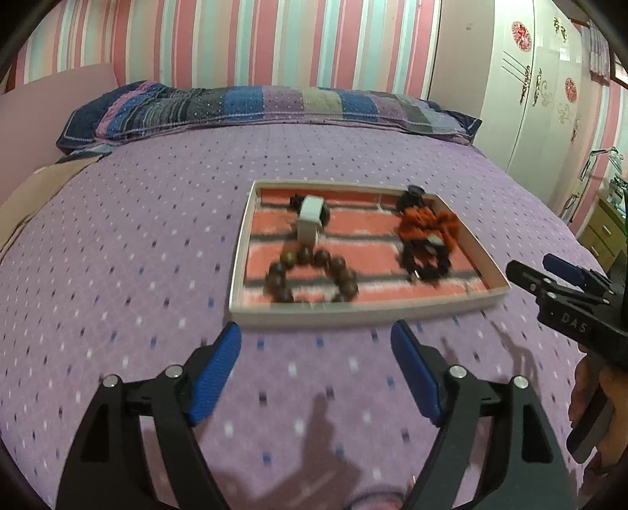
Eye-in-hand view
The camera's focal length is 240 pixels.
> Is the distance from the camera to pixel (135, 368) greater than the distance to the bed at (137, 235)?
No
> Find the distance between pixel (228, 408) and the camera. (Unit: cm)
15.2
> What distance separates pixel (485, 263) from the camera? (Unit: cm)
28.7
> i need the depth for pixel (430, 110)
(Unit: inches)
42.8
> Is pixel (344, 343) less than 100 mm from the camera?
No
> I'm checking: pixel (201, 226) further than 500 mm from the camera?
No
